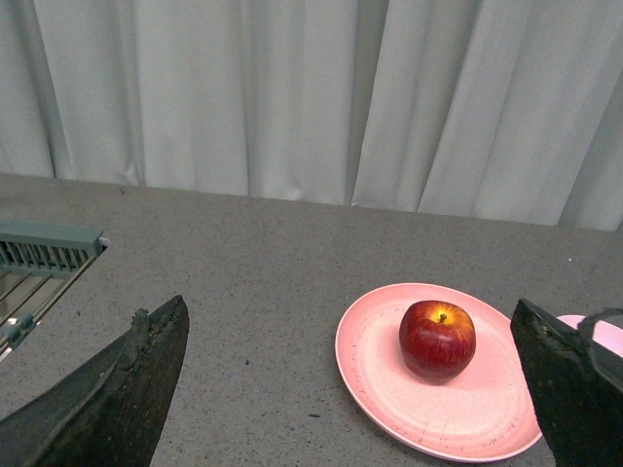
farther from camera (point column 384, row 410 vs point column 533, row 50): Point column 533, row 50
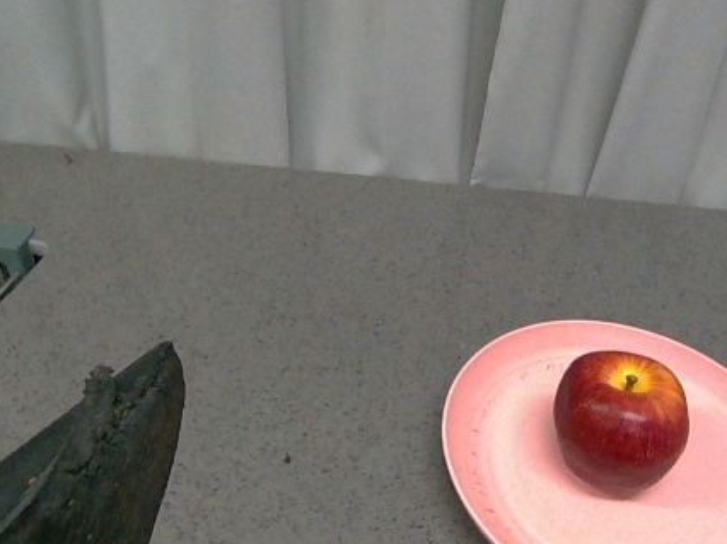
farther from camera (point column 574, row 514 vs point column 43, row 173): Point column 43, row 173
